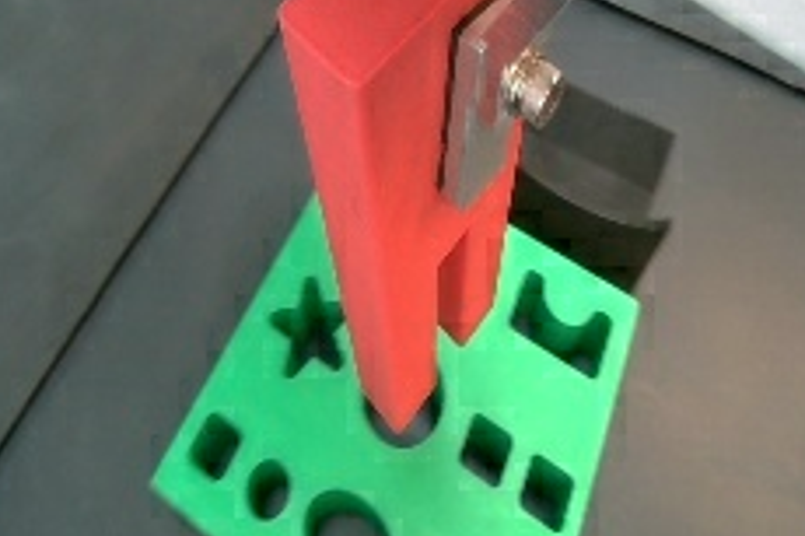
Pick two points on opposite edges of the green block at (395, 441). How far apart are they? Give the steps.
Physical size: about 23.7 cm
Edge pixels: (205, 389), (590, 495)
Apparent size = sqrt((590 - 205)^2 + (495 - 389)^2) = 399 px
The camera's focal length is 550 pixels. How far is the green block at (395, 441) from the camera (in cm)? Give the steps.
Depth = focal length * physical size / apparent size = 550 * 23.7 / 399 = 32.7 cm
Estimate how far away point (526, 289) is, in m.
0.387
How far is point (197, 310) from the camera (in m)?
0.420
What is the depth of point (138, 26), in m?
0.435
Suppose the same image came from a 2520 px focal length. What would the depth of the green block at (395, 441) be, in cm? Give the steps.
Depth = focal length * physical size / apparent size = 2520 * 23.7 / 399 = 149.7 cm
